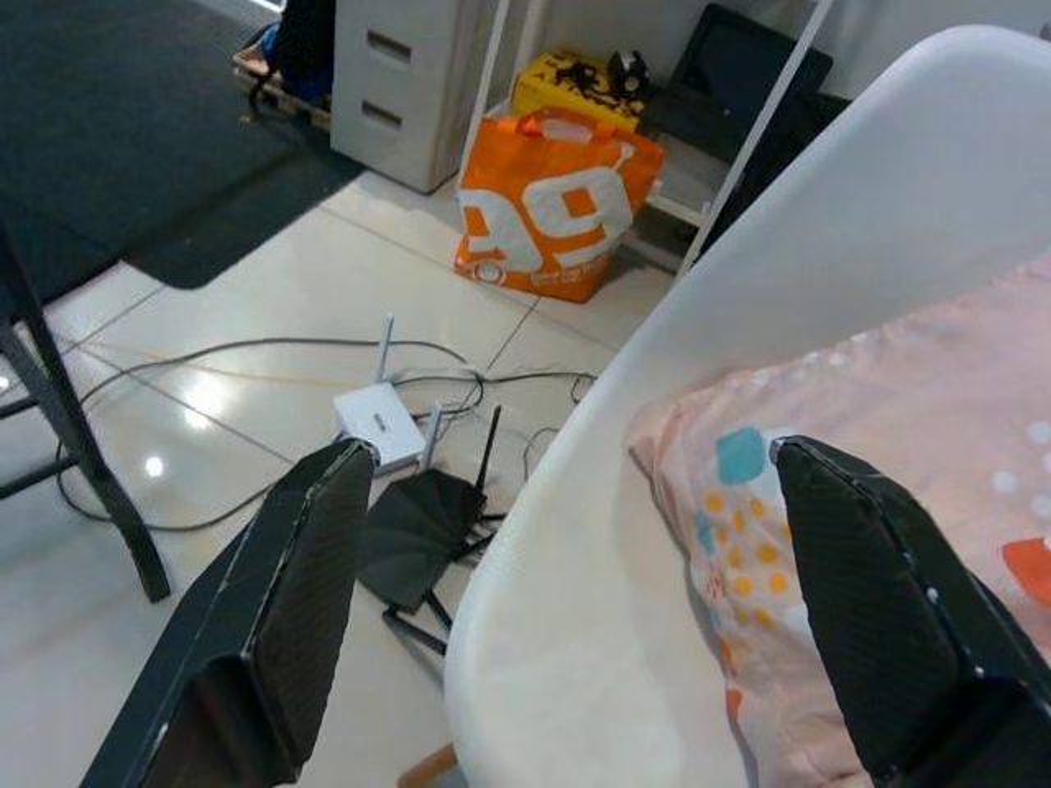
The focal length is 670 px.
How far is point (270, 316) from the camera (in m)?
1.183
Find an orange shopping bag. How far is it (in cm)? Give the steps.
Position in the image: (555, 184)
Opposite edges: (524, 289), (580, 114)
Size in pixels = √((580 − 524)² + (289 − 114)²) = 184 px
True size ≈ 34.8 cm
Distance from the camera = focal length × true size / size in pixels = 670 × 34.8 / 184 = 126.7 cm
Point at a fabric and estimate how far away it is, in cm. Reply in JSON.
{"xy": [936, 394], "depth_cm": 51.9}
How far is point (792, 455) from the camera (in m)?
0.109
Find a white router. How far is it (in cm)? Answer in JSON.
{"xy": [370, 414], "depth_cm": 106.0}
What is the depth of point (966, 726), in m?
0.070
